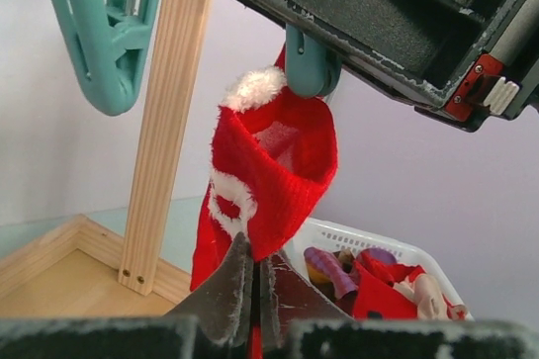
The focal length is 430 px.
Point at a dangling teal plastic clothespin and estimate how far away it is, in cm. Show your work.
Position in the image: (312, 63)
Endpoints: (286, 61), (340, 61)
Apparent size = 340 − 286 = 54 px
True size ≈ 1.7 cm
Depth = focal length × true size ÷ apparent size = 430 × 1.7 ÷ 54 = 13.5 cm
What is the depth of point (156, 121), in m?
0.47
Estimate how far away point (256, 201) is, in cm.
11.7
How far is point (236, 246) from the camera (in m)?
0.12
